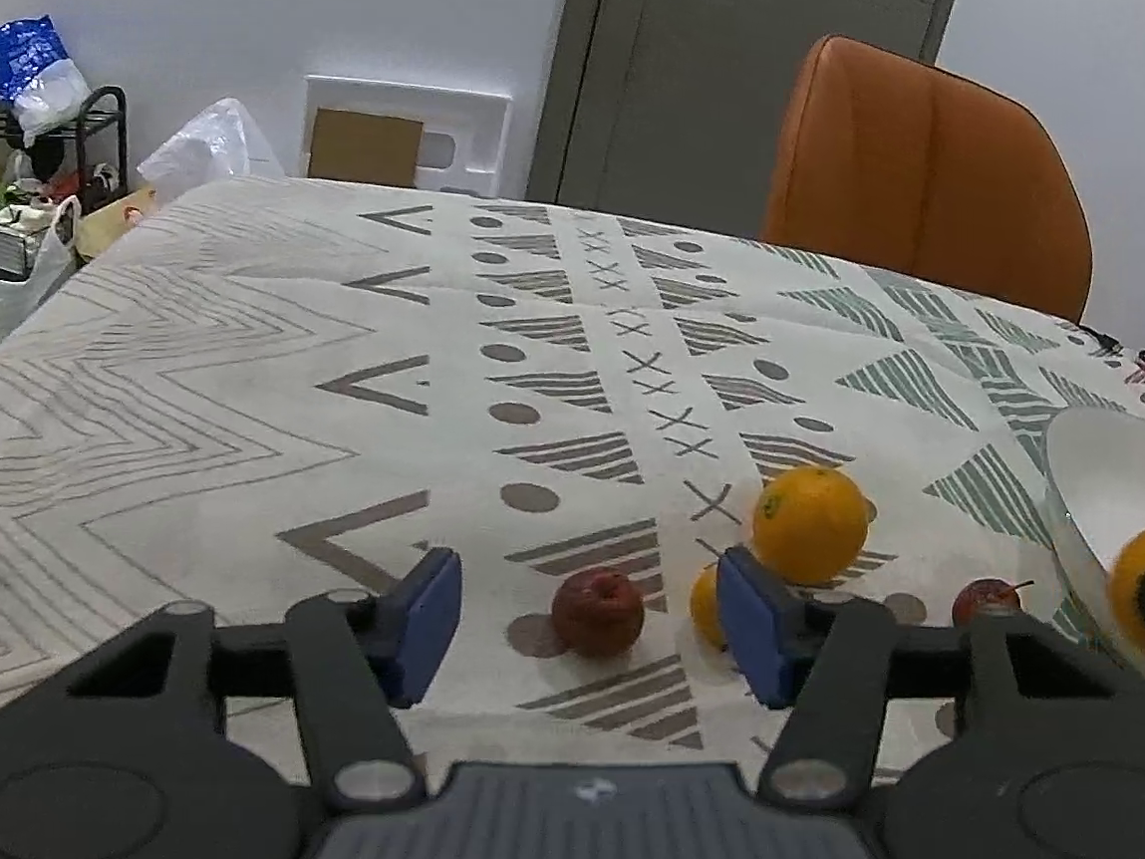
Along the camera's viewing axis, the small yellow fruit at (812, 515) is 21.8cm out.
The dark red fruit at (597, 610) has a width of 2.5cm.
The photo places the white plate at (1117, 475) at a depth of 30.3cm.
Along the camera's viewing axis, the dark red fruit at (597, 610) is 18.8cm out.
